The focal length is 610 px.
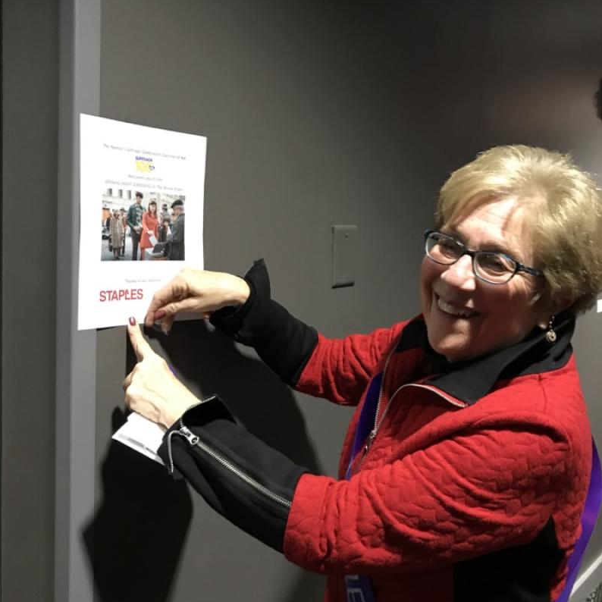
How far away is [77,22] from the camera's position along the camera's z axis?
2.64 ft

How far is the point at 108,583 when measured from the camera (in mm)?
998

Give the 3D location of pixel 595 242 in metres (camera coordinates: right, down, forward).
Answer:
(0.42, -0.08, 0.87)

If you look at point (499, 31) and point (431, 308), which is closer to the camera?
point (431, 308)

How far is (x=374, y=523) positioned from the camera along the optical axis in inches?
30.5

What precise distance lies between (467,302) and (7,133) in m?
0.72

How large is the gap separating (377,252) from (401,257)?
4.5 inches

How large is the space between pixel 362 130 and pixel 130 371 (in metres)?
0.73

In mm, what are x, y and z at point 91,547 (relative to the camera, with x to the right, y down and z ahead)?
(-329, 387, 948)

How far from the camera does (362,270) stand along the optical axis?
4.60ft

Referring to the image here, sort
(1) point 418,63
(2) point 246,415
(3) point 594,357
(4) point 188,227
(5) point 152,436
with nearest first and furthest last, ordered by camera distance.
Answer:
(5) point 152,436 < (4) point 188,227 < (2) point 246,415 < (1) point 418,63 < (3) point 594,357

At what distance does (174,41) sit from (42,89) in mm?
215

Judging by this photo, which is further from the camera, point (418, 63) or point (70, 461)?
point (418, 63)

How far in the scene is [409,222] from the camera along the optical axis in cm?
152

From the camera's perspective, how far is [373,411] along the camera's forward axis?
104cm

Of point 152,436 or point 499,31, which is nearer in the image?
point 152,436

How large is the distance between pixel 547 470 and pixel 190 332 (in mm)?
606

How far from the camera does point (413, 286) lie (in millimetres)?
1596

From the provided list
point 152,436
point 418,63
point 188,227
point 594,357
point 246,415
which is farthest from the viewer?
point 594,357

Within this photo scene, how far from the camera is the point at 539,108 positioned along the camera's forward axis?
1907mm

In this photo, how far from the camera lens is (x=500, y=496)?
0.76 metres

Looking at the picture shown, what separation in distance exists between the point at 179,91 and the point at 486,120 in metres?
1.04

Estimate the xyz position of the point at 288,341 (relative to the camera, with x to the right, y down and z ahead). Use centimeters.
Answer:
(-2, 8, 114)
